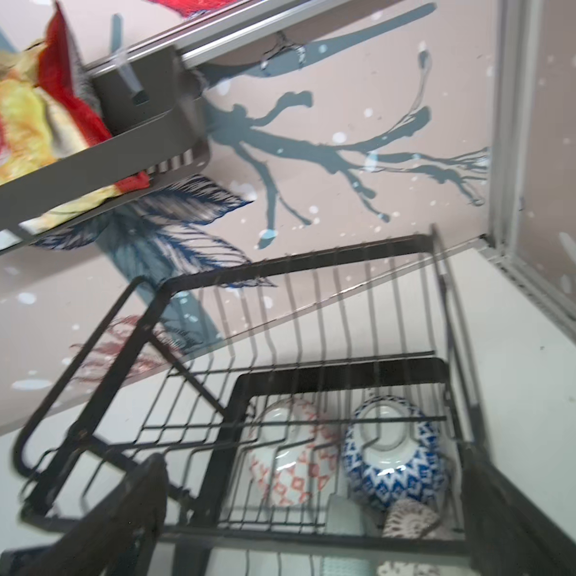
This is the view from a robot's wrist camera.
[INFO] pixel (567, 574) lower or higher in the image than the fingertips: lower
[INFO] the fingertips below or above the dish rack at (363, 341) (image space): below
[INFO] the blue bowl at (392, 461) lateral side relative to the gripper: right
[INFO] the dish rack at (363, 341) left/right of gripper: right
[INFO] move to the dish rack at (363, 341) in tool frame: 7.6 cm to the right; 22.3 cm down; 37.0 cm forward
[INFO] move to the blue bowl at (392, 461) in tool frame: 7.4 cm to the right; 19.8 cm down; 14.9 cm forward
